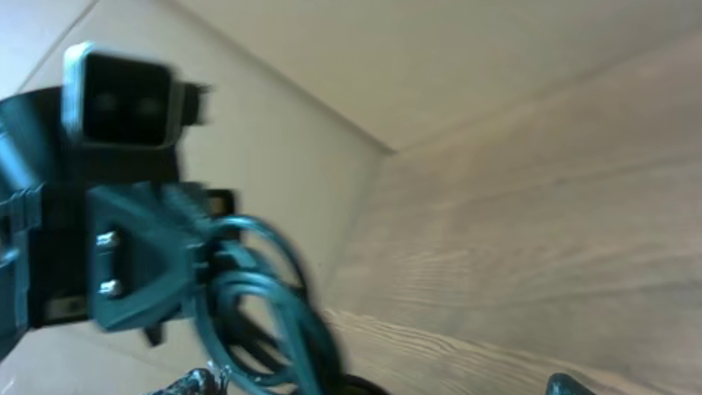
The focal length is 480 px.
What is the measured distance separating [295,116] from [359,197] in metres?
0.232

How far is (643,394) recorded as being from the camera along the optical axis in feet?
1.145

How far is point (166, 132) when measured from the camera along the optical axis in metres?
0.249

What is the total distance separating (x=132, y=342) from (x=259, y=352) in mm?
849

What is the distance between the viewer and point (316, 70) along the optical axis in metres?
0.949

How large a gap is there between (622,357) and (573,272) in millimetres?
108

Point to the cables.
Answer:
[276, 327]

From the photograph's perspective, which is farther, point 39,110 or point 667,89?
point 667,89

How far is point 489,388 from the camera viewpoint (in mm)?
493

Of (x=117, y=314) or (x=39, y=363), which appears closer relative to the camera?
(x=117, y=314)

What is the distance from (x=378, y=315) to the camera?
784 mm

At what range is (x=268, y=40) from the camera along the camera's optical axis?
93.3 centimetres

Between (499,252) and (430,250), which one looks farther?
(430,250)

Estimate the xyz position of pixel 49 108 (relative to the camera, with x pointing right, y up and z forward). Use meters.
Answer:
(-0.168, 0.049, 0.283)

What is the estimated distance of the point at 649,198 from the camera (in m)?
0.436

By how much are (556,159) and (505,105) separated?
18.8 centimetres

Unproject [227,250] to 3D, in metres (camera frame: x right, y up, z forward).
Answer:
(-0.042, -0.019, 0.170)

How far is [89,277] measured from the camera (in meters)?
0.228
